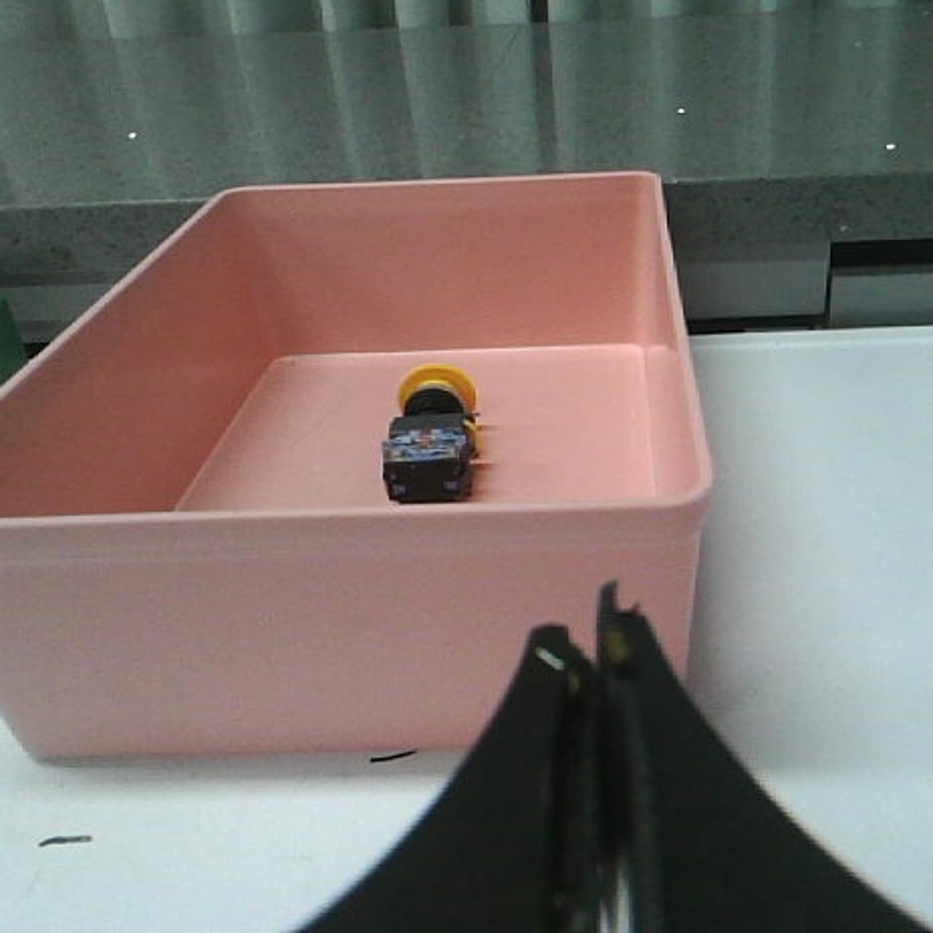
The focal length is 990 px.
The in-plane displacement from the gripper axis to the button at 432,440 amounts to 6.8 centimeters left and 8.8 centimeters down.
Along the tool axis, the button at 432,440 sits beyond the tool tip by 30.8 centimeters.
